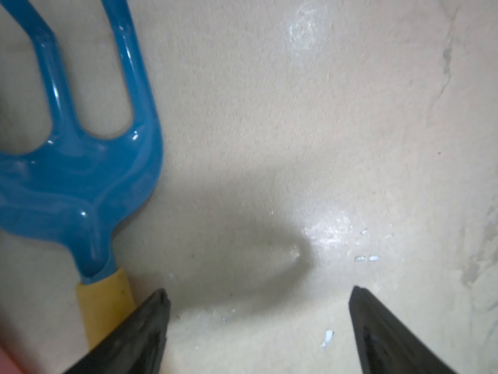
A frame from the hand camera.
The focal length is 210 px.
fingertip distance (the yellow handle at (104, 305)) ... 6.4 centimetres
